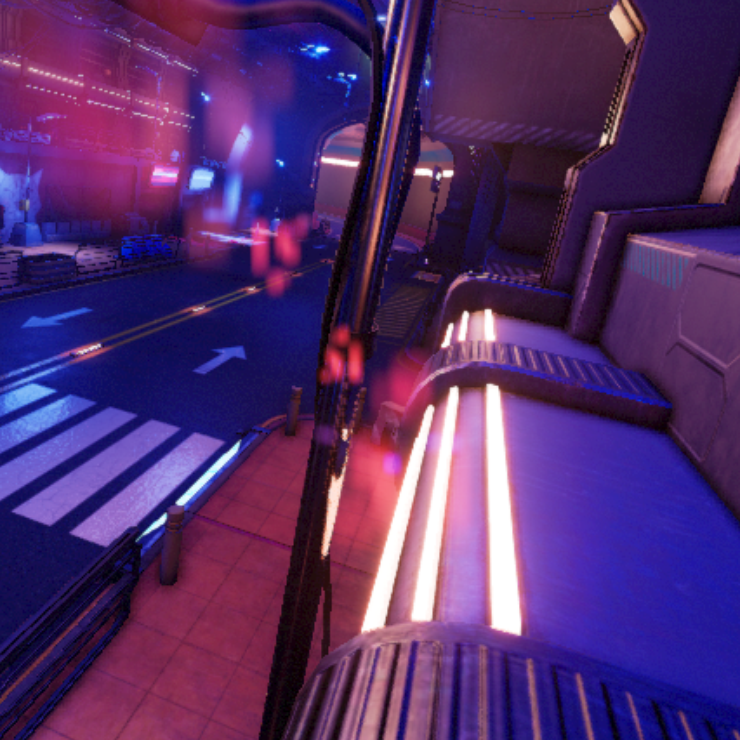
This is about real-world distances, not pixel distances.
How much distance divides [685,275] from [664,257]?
1.02ft

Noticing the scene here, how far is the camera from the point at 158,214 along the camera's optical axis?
36.8 meters

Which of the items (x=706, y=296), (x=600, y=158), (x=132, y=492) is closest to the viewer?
(x=706, y=296)

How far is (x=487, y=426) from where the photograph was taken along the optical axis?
188 cm

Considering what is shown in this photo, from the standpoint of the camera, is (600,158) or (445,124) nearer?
(600,158)

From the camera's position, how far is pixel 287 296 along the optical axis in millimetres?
25298

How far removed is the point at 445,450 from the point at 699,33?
315 cm

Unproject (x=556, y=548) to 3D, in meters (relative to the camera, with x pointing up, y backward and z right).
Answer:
(-0.38, -1.30, 0.40)

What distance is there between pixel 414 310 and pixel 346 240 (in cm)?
2673

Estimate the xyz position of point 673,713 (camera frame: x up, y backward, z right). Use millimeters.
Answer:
(-435, -815, 384)

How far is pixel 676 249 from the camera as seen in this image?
2455 mm

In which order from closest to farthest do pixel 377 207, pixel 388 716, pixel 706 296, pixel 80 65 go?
pixel 388 716 < pixel 377 207 < pixel 706 296 < pixel 80 65

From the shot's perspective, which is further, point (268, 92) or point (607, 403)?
point (268, 92)

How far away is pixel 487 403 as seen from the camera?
80.8 inches

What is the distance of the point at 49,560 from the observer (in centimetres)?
745

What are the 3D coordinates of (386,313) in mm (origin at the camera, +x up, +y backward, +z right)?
(2734, -25718, 659)

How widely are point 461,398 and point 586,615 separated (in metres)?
1.12

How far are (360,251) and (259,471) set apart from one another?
963 centimetres

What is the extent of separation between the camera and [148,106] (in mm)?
38853

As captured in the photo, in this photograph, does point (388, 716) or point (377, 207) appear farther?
point (377, 207)

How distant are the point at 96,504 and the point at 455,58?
14.9 meters

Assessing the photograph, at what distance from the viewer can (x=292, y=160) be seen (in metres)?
47.2

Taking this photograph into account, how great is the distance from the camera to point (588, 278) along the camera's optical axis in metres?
3.38
